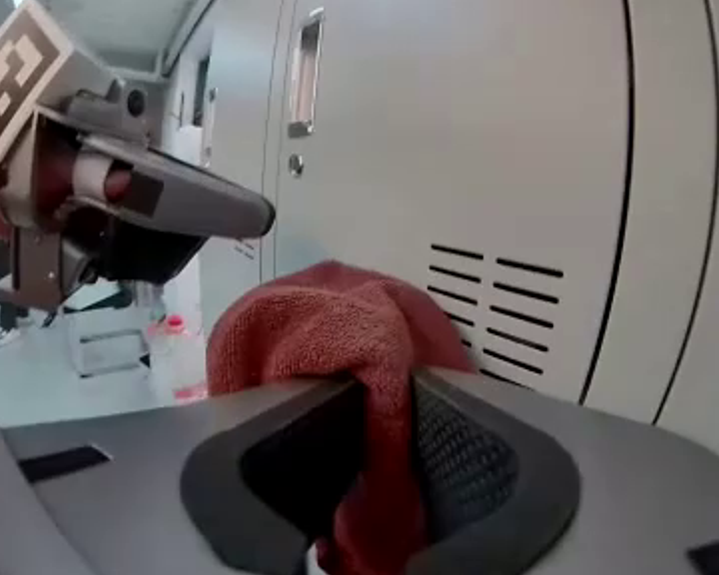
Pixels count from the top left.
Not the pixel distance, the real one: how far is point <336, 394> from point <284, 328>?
0.032m
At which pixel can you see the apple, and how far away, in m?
I can't spot any apple.
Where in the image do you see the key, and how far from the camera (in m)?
The camera can't see the key from here.
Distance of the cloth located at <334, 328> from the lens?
0.108m
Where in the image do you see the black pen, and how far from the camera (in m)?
I can't answer that: there isn't a black pen in the photo.
